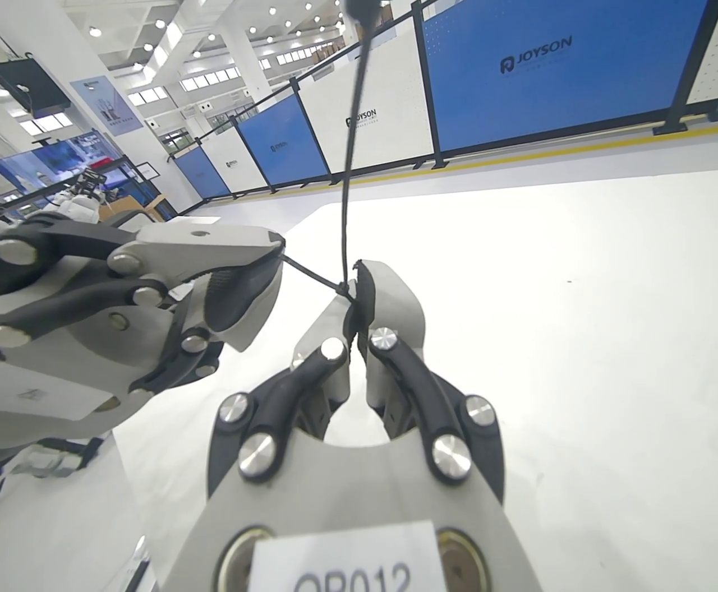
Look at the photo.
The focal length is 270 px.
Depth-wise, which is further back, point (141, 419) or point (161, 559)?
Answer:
point (141, 419)
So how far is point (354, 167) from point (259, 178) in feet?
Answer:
5.7
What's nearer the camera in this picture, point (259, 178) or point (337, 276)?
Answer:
point (337, 276)
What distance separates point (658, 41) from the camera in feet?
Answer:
4.3
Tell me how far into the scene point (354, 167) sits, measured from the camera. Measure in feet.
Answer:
9.5
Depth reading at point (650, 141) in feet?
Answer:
4.7
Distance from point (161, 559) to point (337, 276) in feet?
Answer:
1.0
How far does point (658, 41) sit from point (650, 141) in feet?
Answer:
1.6
